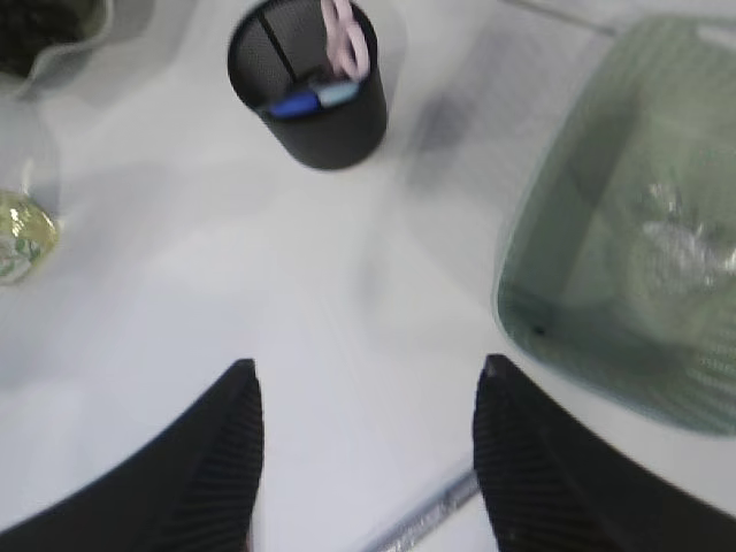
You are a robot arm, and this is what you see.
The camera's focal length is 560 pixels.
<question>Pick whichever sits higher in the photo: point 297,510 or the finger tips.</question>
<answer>the finger tips</answer>
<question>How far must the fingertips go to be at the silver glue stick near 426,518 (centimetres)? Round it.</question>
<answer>27 centimeters</answer>
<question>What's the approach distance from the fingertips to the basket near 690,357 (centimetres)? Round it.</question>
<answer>19 centimeters</answer>
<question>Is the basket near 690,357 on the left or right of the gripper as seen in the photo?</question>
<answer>right</answer>
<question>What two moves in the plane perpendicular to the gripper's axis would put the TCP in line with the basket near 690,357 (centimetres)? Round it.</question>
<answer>20 centimeters right / 13 centimeters down</answer>
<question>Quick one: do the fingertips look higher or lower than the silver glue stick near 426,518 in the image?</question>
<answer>higher</answer>
